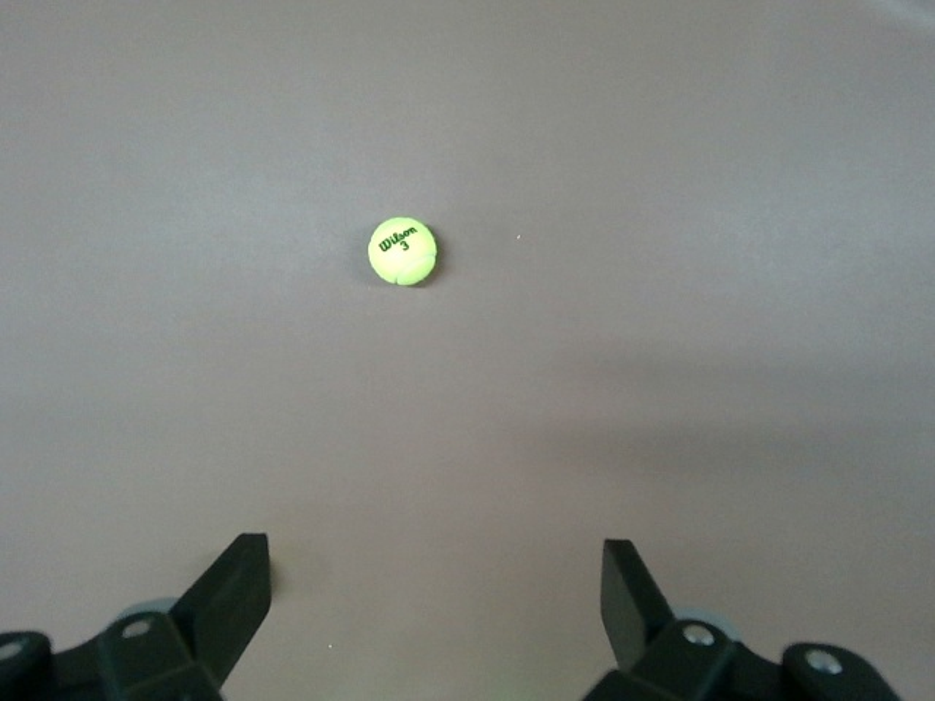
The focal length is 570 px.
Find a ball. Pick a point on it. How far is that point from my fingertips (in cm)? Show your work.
Where the fingertips would meet: at (436, 570), depth ≈ 16.4 cm
Ball: at (401, 249), depth ≈ 55.8 cm
Forward = object depth - fingertip depth = 55.8 - 16.4 = 39.4 cm
Right of the fingertips ≈ -6.0 cm
Down from the fingertips ≈ -16.8 cm
Total distance = sqrt(forward^2 + right^2 + down^2) = sqrt(39.4^2 + (-6.0)^2 + (-16.8)^2) = 43.3 cm
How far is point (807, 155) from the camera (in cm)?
59.4
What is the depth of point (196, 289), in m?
0.626
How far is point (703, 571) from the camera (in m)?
0.657
